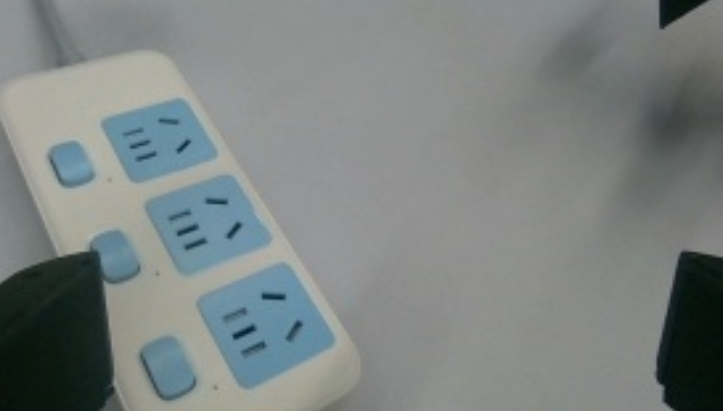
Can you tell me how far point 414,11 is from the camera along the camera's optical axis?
0.354m

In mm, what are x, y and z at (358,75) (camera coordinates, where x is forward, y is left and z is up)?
(307, 2, 68)

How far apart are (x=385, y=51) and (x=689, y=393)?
269 mm

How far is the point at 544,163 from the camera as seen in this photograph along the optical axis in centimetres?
30.2

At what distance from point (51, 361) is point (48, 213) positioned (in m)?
0.134

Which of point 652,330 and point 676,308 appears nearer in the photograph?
point 676,308

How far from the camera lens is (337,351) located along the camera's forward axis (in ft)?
0.592

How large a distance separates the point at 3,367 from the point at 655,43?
1.401ft

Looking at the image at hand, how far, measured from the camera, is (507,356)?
0.751 ft

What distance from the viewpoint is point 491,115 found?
0.313 metres

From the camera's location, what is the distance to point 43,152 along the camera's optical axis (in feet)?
0.654

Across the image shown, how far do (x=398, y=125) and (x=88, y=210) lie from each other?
156 millimetres

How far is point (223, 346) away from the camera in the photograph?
172 millimetres

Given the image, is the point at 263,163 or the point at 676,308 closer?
the point at 676,308

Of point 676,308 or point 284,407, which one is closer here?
point 676,308

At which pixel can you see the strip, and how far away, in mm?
[194,274], 184 mm

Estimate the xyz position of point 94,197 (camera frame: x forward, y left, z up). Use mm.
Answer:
(193, 92, 3)

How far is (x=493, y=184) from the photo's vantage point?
0.930ft
